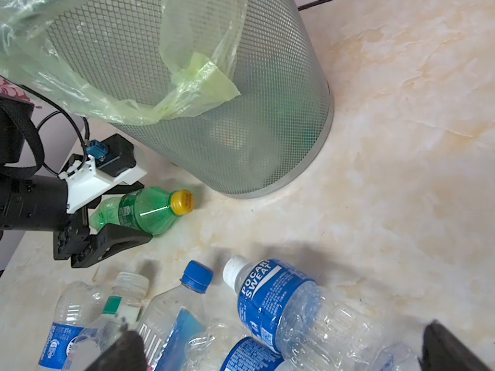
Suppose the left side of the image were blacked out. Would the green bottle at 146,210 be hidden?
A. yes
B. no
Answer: A
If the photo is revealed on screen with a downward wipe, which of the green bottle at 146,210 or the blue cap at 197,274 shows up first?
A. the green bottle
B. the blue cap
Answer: A
